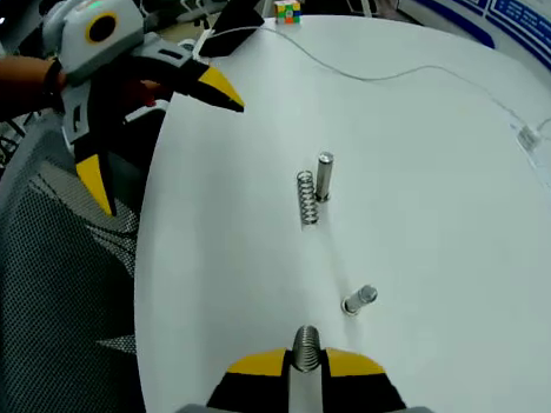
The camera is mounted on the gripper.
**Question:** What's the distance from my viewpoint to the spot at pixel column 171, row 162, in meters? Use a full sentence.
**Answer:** The estimated depth of the spot at pixel column 171, row 162 from the camera is 0.28 meters.

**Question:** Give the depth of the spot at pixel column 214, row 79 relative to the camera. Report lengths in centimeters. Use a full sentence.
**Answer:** The range from the camera to the spot at pixel column 214, row 79 is 18 centimeters.

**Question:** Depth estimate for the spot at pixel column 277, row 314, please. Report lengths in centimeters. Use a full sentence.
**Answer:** Looking through the camera, the spot at pixel column 277, row 314 is about 19 centimeters away.

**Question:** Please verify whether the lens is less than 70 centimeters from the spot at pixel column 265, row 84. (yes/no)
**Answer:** Yes.

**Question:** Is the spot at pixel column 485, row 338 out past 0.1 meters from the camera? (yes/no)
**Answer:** Yes.

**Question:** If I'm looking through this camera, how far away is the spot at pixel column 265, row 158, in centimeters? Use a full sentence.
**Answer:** The distance between the lens and the spot at pixel column 265, row 158 is 27 centimeters.

